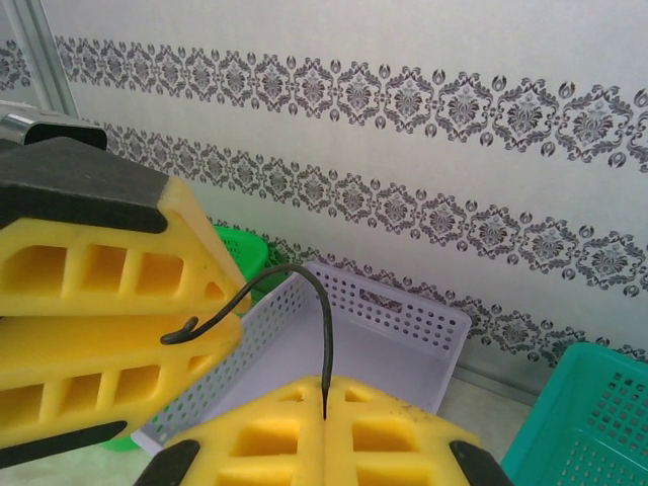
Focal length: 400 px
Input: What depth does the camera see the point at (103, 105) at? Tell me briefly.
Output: Depth: 68.2 cm.
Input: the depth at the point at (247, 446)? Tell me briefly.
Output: I'd estimate 7.3 cm.
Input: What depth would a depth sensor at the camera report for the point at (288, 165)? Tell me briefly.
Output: Around 55.7 cm.
